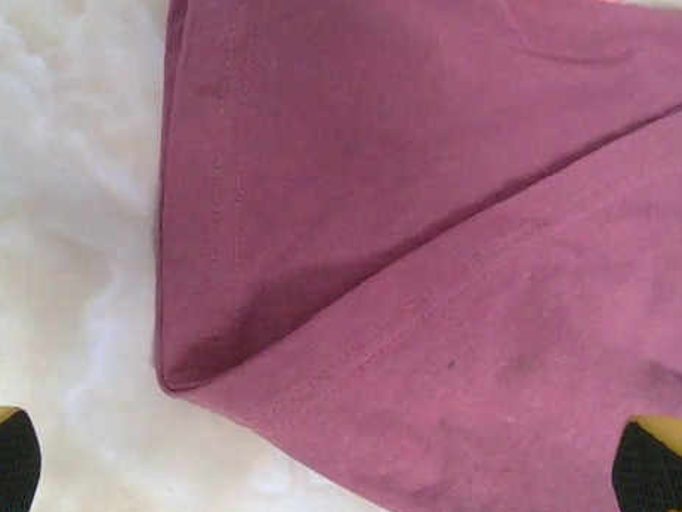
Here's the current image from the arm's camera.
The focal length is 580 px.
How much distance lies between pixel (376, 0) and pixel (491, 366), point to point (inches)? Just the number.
5.2

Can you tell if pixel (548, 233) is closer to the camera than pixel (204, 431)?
no

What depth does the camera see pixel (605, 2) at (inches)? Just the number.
9.6

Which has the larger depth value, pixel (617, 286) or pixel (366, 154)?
pixel (617, 286)

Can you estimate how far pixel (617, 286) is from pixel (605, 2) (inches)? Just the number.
4.7

